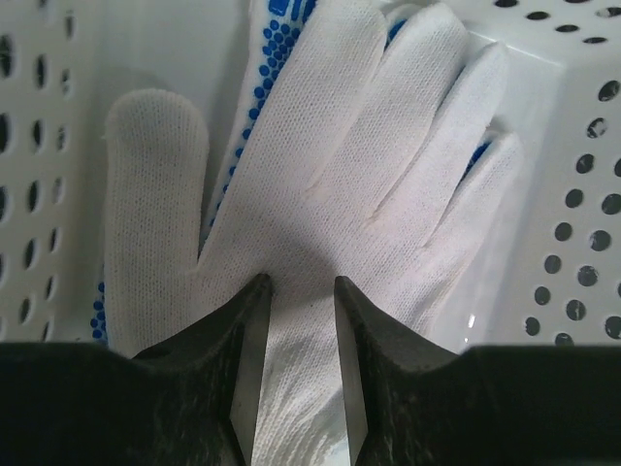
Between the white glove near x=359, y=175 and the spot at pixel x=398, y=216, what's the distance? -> 2.3 cm
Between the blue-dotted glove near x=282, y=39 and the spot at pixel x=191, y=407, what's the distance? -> 11.7 cm
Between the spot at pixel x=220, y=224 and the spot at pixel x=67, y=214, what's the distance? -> 4.7 cm
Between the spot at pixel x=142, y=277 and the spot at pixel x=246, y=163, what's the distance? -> 5.2 cm
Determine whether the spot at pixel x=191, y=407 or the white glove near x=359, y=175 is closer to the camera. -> The spot at pixel x=191, y=407
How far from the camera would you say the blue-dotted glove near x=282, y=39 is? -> 12.7 cm
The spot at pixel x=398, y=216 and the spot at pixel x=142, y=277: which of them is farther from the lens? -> The spot at pixel x=398, y=216
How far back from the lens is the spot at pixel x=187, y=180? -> 12.6 cm
